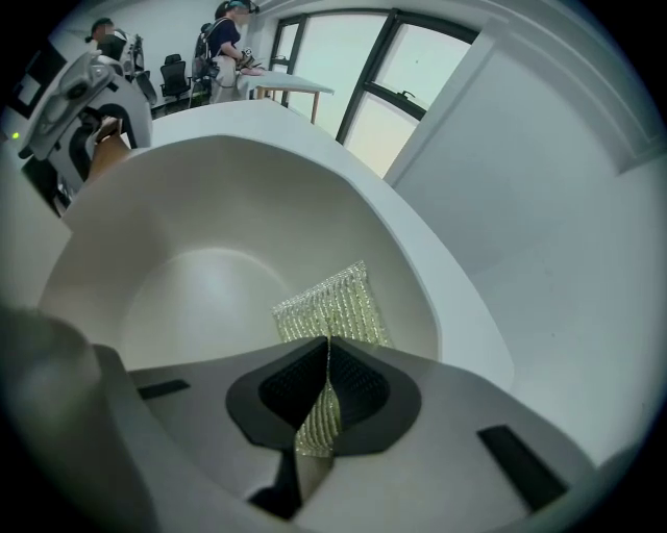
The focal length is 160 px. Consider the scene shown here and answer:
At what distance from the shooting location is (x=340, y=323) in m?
0.124

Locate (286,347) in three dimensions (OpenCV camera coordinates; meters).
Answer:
(-0.027, 0.050, 0.084)

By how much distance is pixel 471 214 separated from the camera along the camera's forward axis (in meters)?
0.807

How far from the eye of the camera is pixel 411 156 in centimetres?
93.1

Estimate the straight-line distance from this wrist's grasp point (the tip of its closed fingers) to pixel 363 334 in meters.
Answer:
0.035

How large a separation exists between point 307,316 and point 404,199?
4.388 ft

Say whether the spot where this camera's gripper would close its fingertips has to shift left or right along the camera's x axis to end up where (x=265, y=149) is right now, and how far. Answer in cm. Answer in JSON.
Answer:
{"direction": "left", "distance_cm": 5.5}

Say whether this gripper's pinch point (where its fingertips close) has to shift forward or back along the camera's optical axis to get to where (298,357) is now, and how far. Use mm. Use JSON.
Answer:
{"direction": "back", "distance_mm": 32}

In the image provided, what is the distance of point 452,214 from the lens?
3.015 ft

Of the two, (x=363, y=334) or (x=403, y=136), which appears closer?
(x=363, y=334)

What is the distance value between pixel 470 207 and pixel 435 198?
0.846 feet

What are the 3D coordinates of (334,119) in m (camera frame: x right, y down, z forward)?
(0.016, -1.714, 1.494)

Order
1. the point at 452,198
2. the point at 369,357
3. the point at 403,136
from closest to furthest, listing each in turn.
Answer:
1. the point at 369,357
2. the point at 452,198
3. the point at 403,136

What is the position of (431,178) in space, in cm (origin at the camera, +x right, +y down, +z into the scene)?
(69.5, -58.7, 91.6)

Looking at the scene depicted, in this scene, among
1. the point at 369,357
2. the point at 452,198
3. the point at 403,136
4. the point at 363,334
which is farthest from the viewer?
the point at 403,136

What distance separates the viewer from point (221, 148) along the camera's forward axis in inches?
4.38

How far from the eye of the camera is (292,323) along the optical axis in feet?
0.418

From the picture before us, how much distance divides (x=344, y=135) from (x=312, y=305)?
203.2 centimetres

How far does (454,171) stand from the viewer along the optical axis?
769mm

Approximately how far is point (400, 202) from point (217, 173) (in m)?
0.331

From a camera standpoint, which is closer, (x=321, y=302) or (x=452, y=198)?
(x=321, y=302)

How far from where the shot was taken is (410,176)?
103.9cm

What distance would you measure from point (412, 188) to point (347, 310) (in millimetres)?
1280

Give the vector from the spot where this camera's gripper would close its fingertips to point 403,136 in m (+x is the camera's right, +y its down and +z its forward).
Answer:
(0.639, -1.169, 0.999)

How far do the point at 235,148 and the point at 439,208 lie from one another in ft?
4.116

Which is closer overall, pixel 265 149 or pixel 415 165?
pixel 265 149

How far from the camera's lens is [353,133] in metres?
1.467
